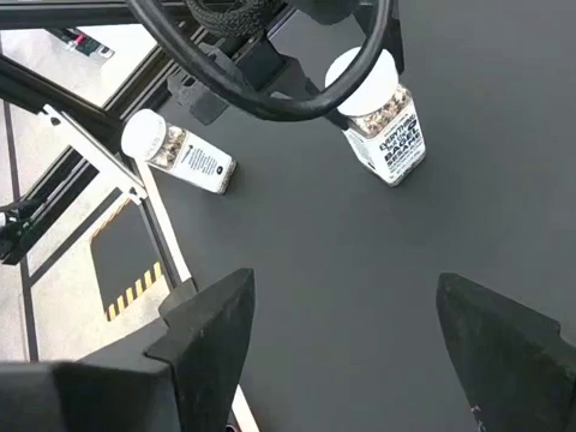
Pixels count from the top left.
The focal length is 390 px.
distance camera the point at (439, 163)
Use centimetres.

30.6 centimetres

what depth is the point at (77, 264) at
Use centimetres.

201.1 centimetres

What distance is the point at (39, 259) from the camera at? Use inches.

87.5 inches

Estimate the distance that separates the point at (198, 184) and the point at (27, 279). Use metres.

2.317 metres

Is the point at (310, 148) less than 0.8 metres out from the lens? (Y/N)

Y

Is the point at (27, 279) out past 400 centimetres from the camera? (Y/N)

N

